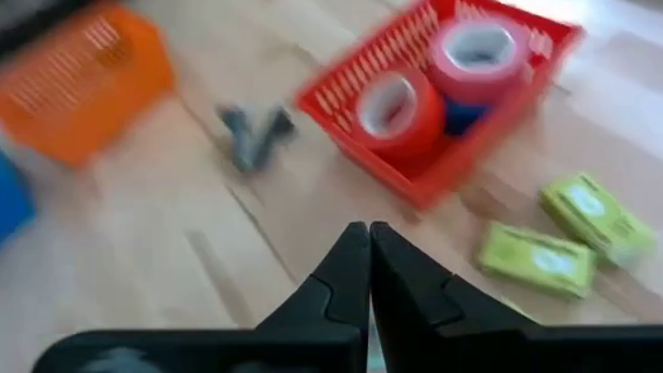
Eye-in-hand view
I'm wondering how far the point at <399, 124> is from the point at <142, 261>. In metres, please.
0.206 m
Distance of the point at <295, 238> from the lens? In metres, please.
0.278 m
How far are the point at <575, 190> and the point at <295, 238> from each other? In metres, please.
0.173 m
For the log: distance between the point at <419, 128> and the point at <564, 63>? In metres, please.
0.137 m
